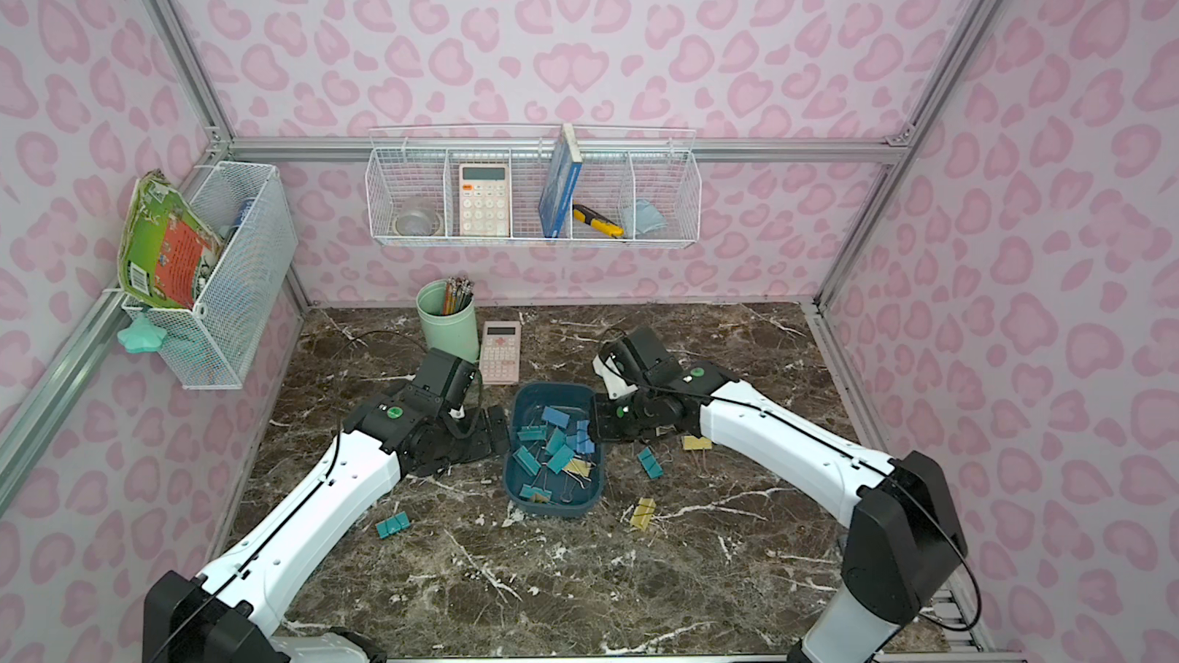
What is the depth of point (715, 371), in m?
0.628
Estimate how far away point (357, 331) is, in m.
1.189
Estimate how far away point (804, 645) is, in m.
0.649
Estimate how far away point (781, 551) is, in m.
0.876
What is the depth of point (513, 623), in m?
0.811
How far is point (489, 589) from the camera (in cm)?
84.6
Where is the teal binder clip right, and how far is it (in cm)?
(654, 467), 95.9 cm
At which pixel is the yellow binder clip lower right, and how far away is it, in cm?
(646, 506), 91.4 cm
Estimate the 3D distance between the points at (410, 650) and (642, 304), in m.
0.817
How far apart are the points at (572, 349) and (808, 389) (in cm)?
47.5
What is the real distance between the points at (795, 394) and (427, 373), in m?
0.782
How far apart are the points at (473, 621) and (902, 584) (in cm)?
58.0
